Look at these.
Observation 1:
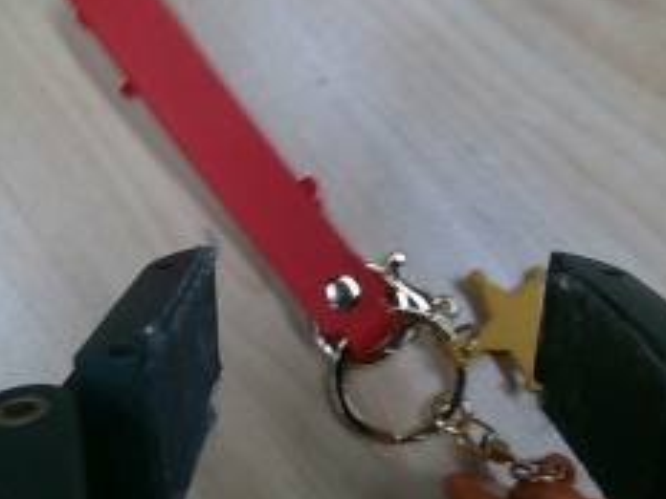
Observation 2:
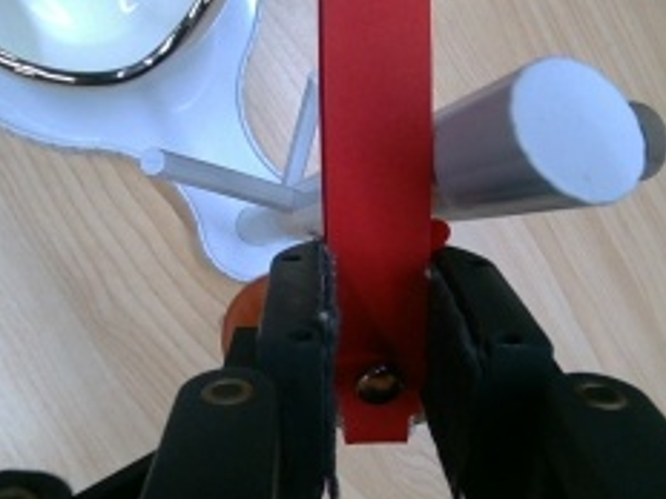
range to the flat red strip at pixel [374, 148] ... 92 millimetres
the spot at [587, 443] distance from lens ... 63 millimetres
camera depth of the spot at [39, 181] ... 301 millimetres
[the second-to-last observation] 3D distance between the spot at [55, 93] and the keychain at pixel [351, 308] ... 84 millimetres
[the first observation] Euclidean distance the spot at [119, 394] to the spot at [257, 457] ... 71 millimetres
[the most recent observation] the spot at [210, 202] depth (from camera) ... 310 millimetres
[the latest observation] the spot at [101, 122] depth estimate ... 297 millimetres
